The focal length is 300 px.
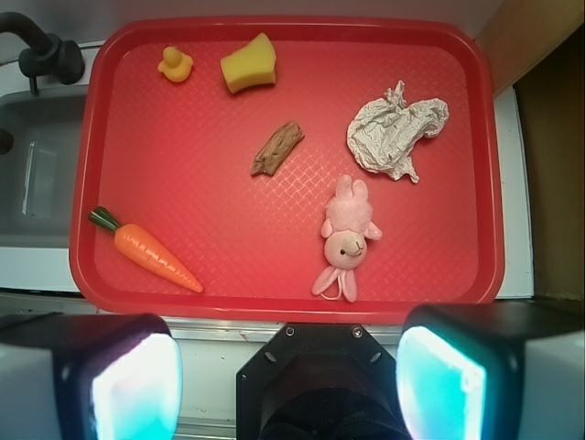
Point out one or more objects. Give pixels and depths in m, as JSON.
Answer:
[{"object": "carrot", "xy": [150, 253], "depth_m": 0.267}]

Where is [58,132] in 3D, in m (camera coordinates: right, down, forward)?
(-0.237, -0.099, 0.309)

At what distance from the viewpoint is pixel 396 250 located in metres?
0.283

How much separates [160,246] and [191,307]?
0.062 m

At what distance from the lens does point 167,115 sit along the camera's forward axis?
12.05 inches

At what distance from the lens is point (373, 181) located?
291 millimetres

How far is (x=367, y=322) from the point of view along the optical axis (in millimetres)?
262

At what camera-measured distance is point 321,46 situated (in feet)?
1.010

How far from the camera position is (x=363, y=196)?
27.3cm

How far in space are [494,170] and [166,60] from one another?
340 millimetres

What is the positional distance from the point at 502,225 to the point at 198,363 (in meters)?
0.313

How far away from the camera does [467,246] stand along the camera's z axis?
28.2 cm

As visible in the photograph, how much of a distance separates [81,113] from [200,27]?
0.156 meters

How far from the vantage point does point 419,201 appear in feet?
0.944

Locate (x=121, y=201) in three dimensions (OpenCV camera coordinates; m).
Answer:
(-0.157, -0.023, 0.298)
